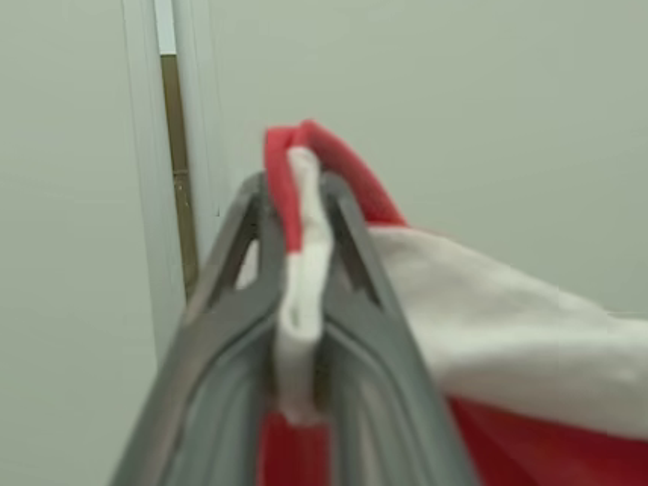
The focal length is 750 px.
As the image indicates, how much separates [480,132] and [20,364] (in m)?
0.540

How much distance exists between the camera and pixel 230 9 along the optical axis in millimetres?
746

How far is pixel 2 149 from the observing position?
634 mm

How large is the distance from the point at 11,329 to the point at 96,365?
7.8cm

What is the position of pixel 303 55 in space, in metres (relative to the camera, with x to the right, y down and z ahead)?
(-0.021, -0.200, 0.771)

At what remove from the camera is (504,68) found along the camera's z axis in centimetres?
87.4

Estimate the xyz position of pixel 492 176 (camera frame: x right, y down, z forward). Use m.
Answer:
(0.189, -0.077, 0.843)

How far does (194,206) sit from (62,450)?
24.5 centimetres

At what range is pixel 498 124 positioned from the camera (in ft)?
2.814

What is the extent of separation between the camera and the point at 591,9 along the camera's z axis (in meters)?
0.942

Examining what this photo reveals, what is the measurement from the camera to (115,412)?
64.0cm

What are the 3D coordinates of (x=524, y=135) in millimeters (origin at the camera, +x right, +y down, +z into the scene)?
(233, -127, 869)

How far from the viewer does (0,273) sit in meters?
0.620

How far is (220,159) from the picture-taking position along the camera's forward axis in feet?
2.370

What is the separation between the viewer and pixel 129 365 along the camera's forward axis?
0.652 m
